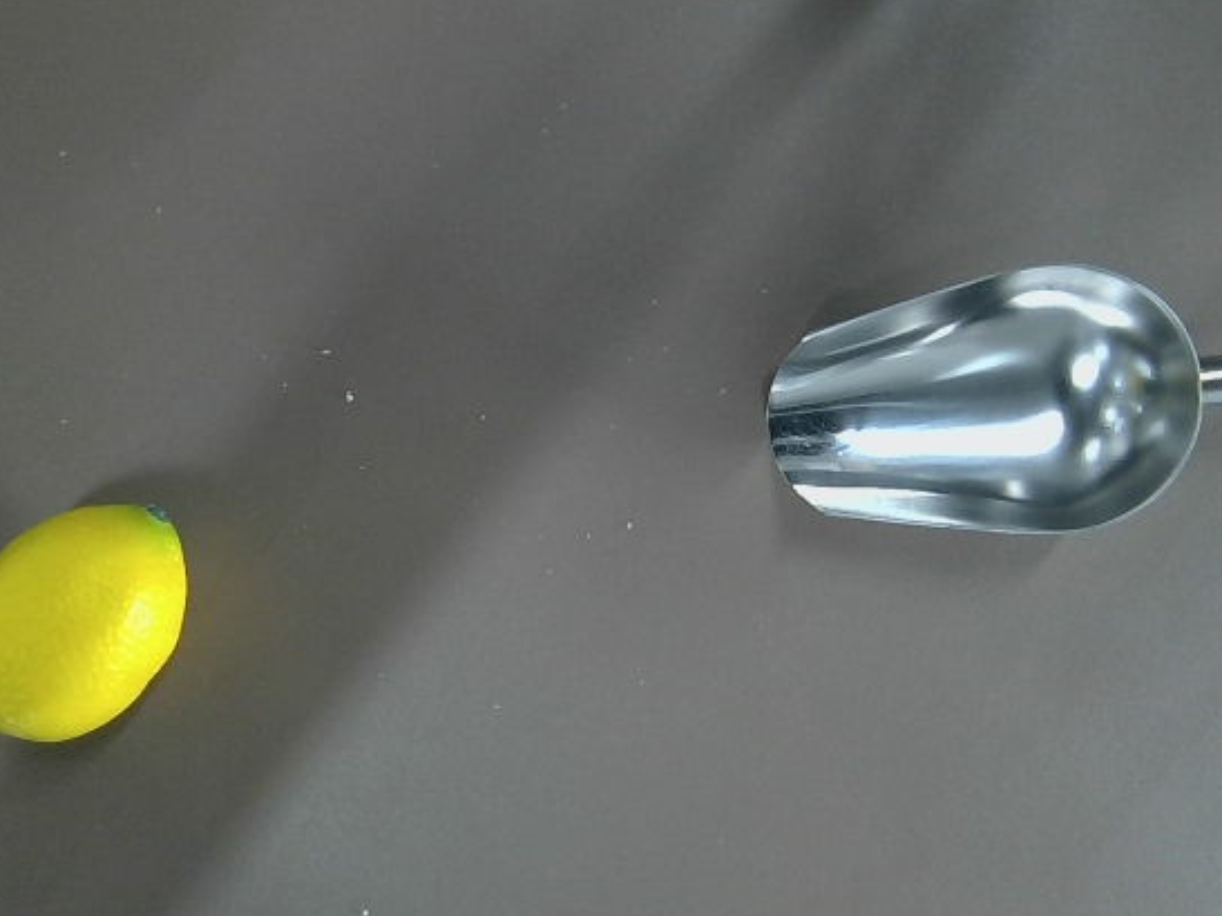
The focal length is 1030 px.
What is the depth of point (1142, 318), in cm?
37.1
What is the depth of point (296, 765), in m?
0.394
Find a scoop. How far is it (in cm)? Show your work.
Pixel: (1024, 403)
Edge pixels: (1045, 266), (1045, 532)
Span in the image = 532 - 266 = 266 px
Actual span ≈ 9.8 cm
Depth = focal length * actual span / span in the image = 1030 * 9.8 / 266 = 37.9 cm
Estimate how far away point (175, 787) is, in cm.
39.2
